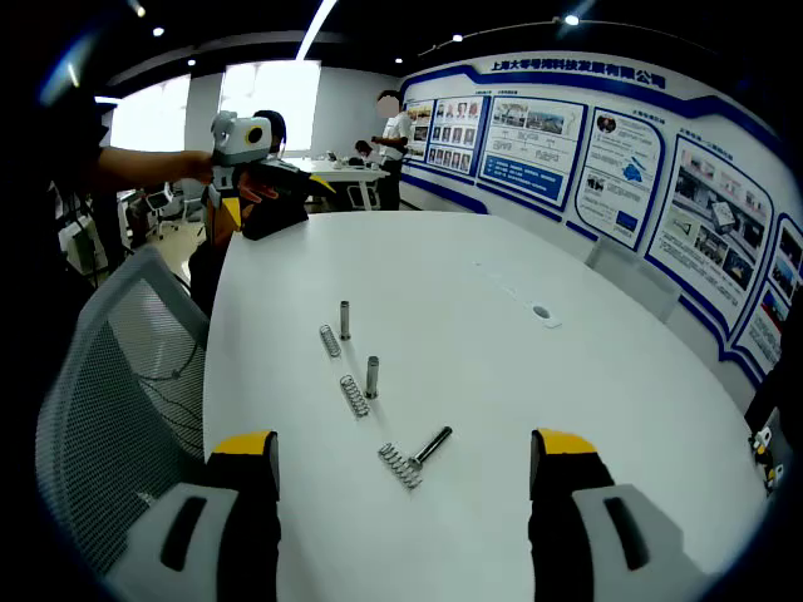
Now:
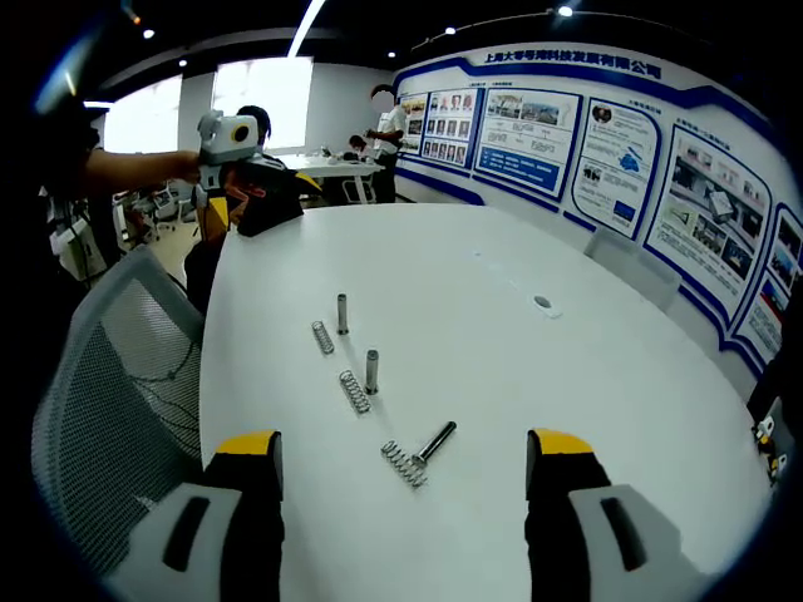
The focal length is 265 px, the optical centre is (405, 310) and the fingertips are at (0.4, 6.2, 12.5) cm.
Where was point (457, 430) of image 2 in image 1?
[453, 435]
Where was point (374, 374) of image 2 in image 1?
[374, 379]
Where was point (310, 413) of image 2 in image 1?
[311, 414]
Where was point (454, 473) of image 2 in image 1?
[450, 476]
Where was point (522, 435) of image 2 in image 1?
[523, 437]
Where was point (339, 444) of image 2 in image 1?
[338, 445]
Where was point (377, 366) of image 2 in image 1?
[377, 372]
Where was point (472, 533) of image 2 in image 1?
[465, 534]
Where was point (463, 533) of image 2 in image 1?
[457, 534]
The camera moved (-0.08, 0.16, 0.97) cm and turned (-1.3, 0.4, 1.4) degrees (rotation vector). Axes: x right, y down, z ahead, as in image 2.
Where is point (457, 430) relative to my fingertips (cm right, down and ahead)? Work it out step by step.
Match in image 1: (453, 435)
Lens distortion: small
With the camera's turn undone = (453, 435) rotated by (1.3, -0.4, -1.4) degrees = (454, 426)
Disparity in y = 426 − 430 = -4 px, too small to triangulate
Estimated depth ≈ 25.2 cm
Right of the camera ≈ 5.3 cm
Down from the camera ≈ 12.5 cm
From the fingertips = (right, down, depth) − fingertips = (5.3, 12.5, 25.2) − (0.4, 6.2, 12.5) = (4.9, 6.3, 12.7) cm
Between the fingers? no
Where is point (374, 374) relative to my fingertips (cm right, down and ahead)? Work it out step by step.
Match in image 1: (374, 379)
Lens distortion: small
With the camera's turn undone = (374, 379) rotated by (1.3, -0.4, -1.4) degrees = (374, 373)
Disparity in y = 373 − 374 = -1 px, too small to triangulate
Estimated depth ≈ 26.2 cm
Right of the camera ≈ -3.2 cm
Down from the camera ≈ 6.5 cm
From the fingertips = (right, down, depth) − fingertips = (-3.2, 6.5, 26.2) − (0.4, 6.2, 12.5) = (-3.6, 0.3, 13.7) cm
Between the fingers? no
